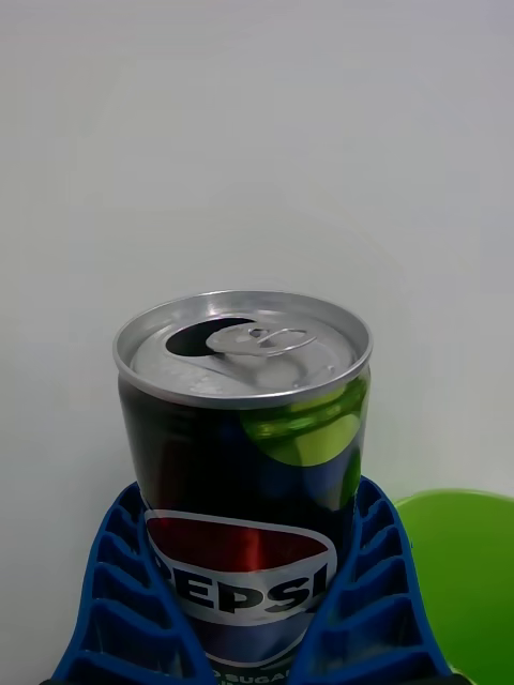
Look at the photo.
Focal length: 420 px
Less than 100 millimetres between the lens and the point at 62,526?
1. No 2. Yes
1
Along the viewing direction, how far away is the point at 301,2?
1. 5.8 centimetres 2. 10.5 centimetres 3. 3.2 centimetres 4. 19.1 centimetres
4
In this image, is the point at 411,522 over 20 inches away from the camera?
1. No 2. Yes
1
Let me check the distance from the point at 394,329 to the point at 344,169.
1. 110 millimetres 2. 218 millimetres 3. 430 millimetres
1
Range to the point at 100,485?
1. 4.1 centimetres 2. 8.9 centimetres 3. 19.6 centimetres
3
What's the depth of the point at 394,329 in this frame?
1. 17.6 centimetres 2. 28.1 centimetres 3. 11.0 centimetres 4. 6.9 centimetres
2
